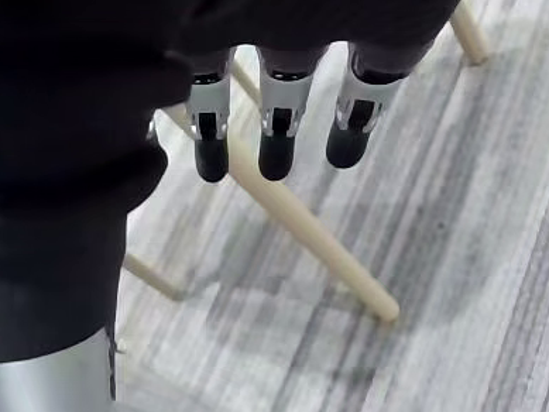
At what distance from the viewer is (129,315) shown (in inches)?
33.11

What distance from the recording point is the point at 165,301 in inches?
30.57

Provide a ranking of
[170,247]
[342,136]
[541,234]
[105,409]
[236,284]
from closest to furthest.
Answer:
[105,409] → [342,136] → [541,234] → [236,284] → [170,247]

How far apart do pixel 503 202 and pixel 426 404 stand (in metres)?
0.219

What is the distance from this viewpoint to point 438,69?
63.8 cm

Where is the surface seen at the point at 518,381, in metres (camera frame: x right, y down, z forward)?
(0.204, 0.148, 0.365)

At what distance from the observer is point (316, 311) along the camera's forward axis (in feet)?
1.769

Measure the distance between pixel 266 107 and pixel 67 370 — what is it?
0.132m

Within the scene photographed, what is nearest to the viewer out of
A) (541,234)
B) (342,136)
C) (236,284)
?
(342,136)

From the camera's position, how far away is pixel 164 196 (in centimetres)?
103.0

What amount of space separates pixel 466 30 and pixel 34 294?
650 mm

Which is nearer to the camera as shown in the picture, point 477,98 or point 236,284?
point 477,98

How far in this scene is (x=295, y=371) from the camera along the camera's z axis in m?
0.506

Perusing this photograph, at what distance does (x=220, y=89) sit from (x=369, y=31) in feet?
0.216

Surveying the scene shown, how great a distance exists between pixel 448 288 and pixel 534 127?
19.4 cm

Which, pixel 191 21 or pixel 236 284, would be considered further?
pixel 236 284

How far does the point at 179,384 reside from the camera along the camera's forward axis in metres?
0.629

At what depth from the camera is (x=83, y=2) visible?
0.141 ft

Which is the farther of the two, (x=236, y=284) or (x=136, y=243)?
(x=136, y=243)

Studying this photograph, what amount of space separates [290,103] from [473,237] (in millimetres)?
373

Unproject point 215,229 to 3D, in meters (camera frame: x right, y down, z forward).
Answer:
(-0.112, 0.044, 0.800)

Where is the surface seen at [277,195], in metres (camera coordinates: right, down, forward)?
(0.002, -0.008, 0.353)

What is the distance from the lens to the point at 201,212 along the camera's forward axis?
2.843ft
